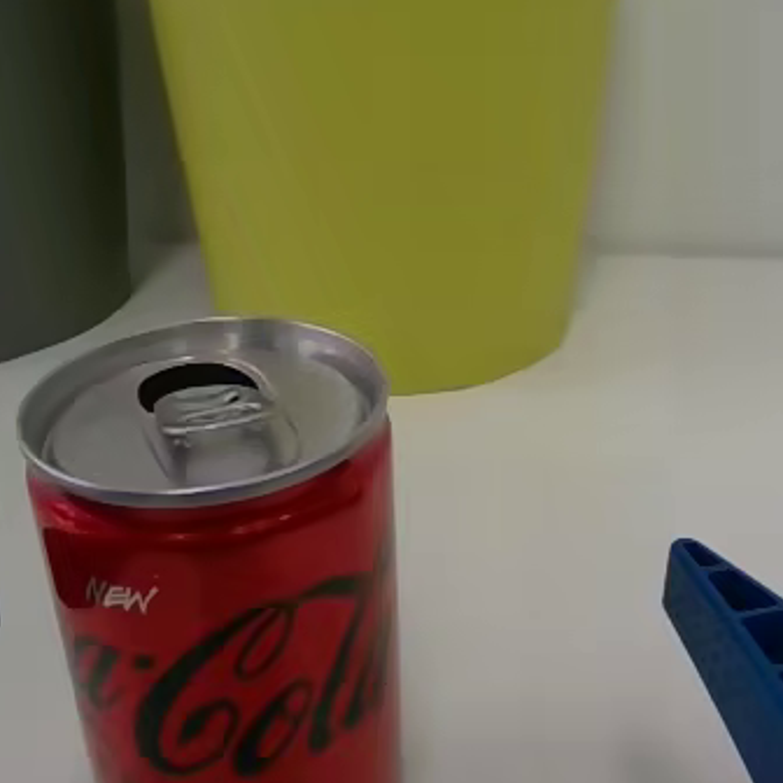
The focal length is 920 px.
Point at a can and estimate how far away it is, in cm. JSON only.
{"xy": [220, 660], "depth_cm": 11.6}
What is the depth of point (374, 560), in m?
0.126
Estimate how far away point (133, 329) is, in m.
0.425
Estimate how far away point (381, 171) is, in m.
0.308
